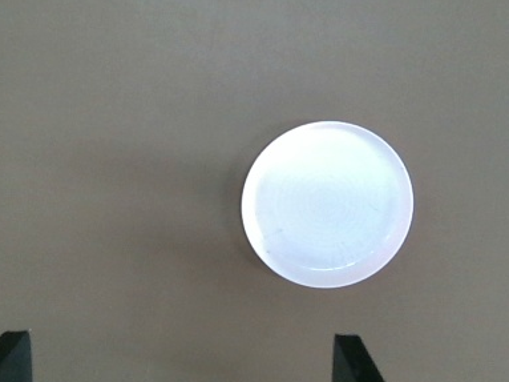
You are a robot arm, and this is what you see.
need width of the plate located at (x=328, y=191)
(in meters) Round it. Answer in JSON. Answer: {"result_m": 0.19}
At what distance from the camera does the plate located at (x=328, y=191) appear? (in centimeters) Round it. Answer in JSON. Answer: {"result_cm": 57}
